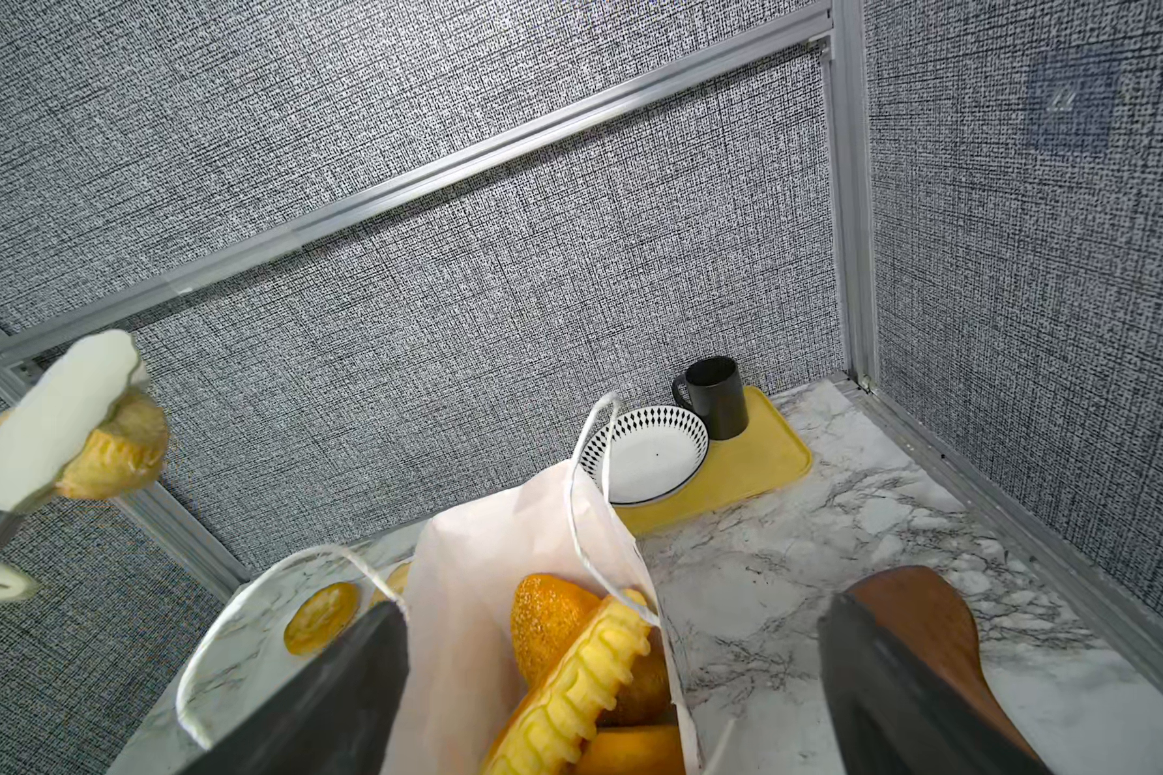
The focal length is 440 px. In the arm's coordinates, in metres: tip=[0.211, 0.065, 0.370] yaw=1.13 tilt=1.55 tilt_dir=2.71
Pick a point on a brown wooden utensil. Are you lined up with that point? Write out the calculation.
Brown wooden utensil: at (928, 622)
Where the gripper would land if lowered vertically: below the picture
Error right in the picture ≈ 0.177 m
Error up in the picture ≈ 0.196 m
Picture right, in the arm's axes = (cos(yaw), sin(yaw)) = (cos(1.13), sin(1.13)) = (0.427, 0.904)
Picture up, in the arm's axes = (-sin(yaw), cos(yaw)) = (-0.904, 0.427)
Move = error right × picture right + error up × picture up = 0.177 × (0.427, 0.904) + 0.196 × (-0.904, 0.427) = (-0.102, 0.244) m
Goal = tip + move = (0.211, 0.065) + (-0.102, 0.244) = (0.109, 0.309) m
Length of the move = √((-0.102)² + 0.244²) = 0.264 m
Lined up (within 0.02 m)? 0.264 ≥ 0.02, so no
